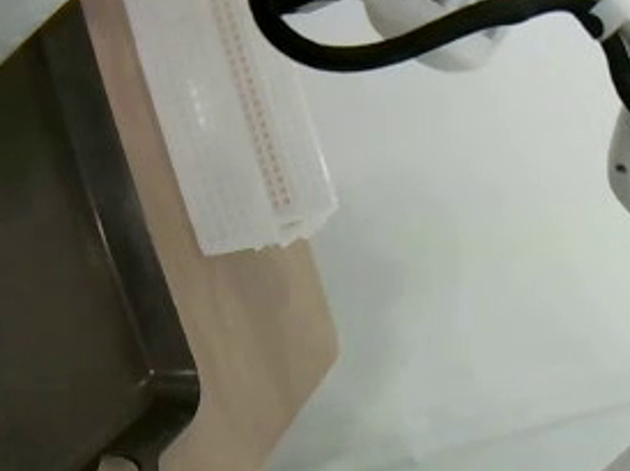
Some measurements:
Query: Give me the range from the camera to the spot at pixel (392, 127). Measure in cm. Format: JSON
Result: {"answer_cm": 162}
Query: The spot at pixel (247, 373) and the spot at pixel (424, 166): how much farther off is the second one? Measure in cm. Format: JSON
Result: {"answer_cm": 91}
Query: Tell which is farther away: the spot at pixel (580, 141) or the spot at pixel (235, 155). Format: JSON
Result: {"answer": "spot at pixel (580, 141)"}
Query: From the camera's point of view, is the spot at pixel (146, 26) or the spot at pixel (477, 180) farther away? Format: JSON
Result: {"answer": "spot at pixel (477, 180)"}
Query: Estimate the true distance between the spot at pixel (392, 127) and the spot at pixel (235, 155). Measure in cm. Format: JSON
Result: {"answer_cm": 99}
